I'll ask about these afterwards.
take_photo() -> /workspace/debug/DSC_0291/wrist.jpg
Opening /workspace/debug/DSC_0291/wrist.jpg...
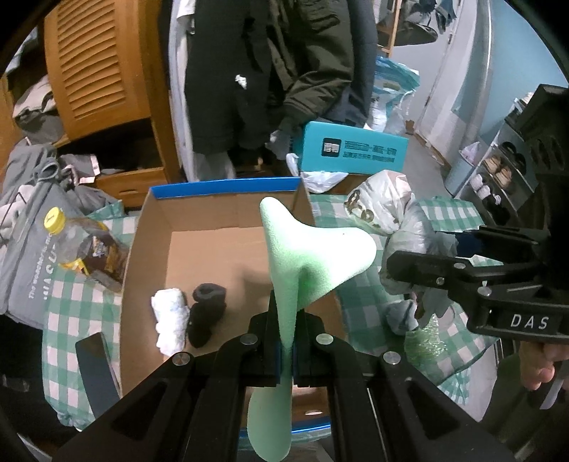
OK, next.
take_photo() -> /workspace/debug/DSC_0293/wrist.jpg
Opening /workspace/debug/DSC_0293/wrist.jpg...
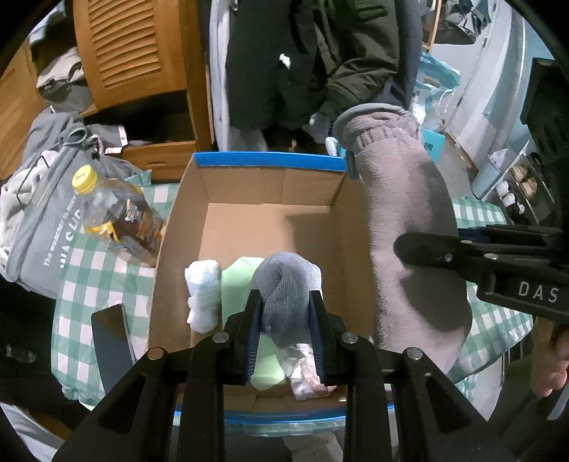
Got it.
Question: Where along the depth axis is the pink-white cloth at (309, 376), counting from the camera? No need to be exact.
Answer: 0.20 meters

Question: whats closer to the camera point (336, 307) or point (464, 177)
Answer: Point (336, 307)

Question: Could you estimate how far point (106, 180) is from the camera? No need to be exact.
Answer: 0.18 meters

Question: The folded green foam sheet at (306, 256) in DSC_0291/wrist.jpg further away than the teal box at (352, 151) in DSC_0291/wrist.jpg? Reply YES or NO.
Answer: NO

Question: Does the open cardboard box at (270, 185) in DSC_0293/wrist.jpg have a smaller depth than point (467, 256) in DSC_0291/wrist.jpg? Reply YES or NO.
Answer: NO

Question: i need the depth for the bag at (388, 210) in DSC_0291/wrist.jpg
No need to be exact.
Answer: 0.12 meters

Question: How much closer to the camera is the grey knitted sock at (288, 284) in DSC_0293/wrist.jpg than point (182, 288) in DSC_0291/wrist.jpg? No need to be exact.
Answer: 0.20 meters

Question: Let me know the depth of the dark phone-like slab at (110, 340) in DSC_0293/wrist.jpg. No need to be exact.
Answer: 0.23 meters

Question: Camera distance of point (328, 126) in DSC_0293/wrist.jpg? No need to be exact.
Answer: 0.57 meters

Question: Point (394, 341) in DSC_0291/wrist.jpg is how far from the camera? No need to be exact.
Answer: 0.29 meters

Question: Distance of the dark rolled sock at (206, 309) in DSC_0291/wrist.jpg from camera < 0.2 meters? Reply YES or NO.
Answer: NO

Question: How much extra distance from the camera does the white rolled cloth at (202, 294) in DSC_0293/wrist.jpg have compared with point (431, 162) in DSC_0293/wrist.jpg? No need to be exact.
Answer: 0.14 meters

